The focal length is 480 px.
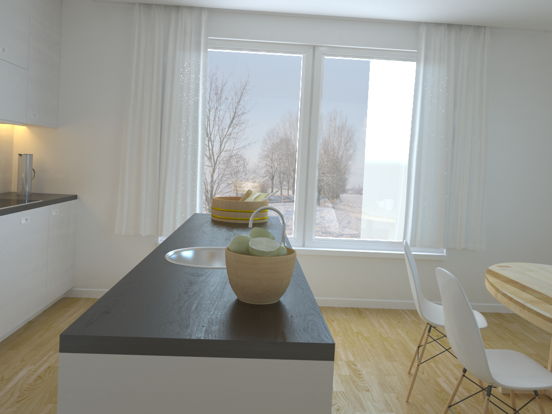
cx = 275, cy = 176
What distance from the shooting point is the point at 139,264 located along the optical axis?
5.67ft

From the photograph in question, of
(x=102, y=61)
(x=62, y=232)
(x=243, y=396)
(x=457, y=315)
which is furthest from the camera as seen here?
(x=102, y=61)

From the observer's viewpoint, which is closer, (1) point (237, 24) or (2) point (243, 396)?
(2) point (243, 396)

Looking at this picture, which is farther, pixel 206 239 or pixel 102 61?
pixel 102 61

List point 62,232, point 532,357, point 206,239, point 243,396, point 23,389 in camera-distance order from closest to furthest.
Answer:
point 243,396
point 206,239
point 23,389
point 532,357
point 62,232

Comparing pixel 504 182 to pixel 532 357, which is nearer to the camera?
pixel 532 357

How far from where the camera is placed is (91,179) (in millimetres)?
4395

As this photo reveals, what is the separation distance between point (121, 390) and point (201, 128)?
350 cm

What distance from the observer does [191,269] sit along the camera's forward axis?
170 cm

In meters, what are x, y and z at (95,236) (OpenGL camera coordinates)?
(-1.67, -0.55, -4.41)

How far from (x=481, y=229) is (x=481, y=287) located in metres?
0.57

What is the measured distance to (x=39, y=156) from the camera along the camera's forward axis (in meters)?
4.37

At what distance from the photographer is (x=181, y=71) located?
4.34 m

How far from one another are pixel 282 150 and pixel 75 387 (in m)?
3.63

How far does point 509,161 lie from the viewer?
458 centimetres

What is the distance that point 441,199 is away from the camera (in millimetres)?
4436

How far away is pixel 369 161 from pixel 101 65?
2.66 meters

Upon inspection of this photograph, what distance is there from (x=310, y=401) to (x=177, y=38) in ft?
12.5

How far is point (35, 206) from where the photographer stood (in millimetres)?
3547

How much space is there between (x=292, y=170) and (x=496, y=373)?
2737mm

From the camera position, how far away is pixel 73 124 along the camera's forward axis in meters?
4.37

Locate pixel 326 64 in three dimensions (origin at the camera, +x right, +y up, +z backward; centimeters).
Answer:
(49, 107, -455)

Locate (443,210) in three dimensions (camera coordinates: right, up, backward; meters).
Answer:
(1.56, -0.31, -4.42)
